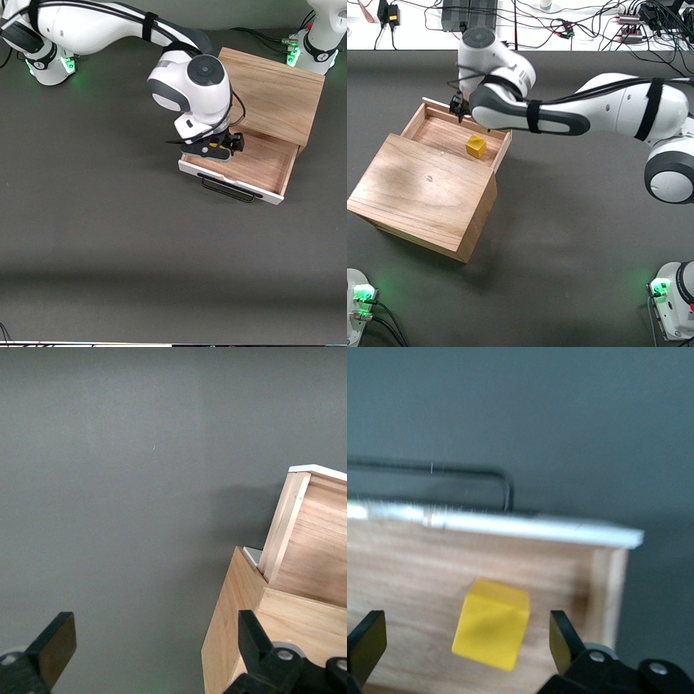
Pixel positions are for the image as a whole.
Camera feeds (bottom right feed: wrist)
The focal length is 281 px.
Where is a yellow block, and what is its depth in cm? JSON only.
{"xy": [491, 625], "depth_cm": 20.2}
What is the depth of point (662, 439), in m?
0.320
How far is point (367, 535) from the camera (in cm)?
26.4
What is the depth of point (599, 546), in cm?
22.3
